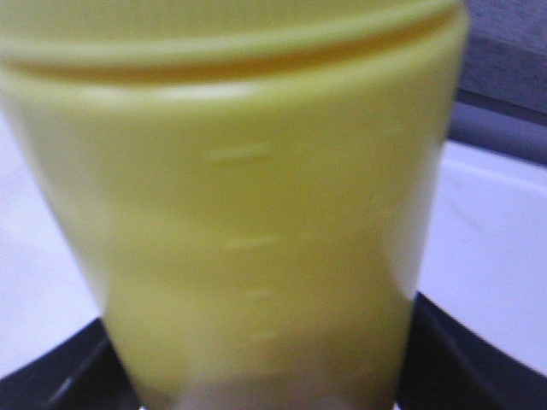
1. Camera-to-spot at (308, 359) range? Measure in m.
0.069
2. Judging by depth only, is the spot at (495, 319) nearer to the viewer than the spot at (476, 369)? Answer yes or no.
no
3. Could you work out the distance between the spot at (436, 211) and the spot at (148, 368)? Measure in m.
0.264
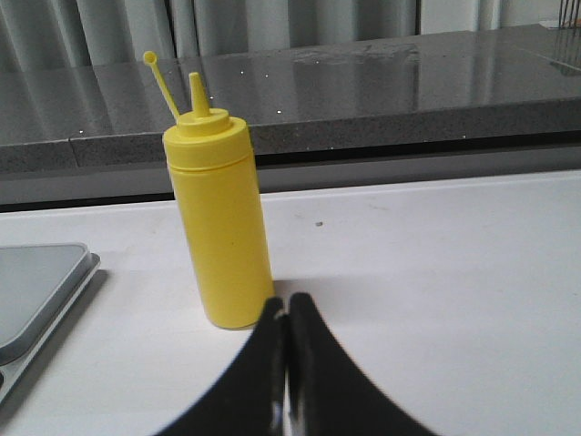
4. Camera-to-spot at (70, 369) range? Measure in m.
0.354
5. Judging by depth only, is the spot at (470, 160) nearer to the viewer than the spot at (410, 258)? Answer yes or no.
no
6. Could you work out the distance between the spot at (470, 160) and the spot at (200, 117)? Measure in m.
0.397
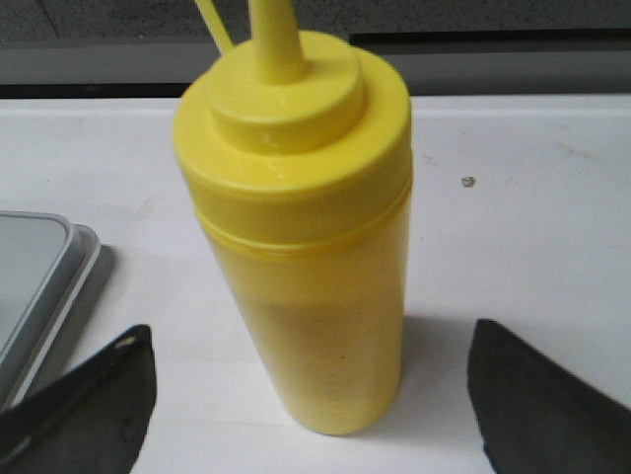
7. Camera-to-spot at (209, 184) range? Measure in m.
0.107
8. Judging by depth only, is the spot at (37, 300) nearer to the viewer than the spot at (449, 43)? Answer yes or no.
yes
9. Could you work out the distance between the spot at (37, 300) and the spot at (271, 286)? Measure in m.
0.181
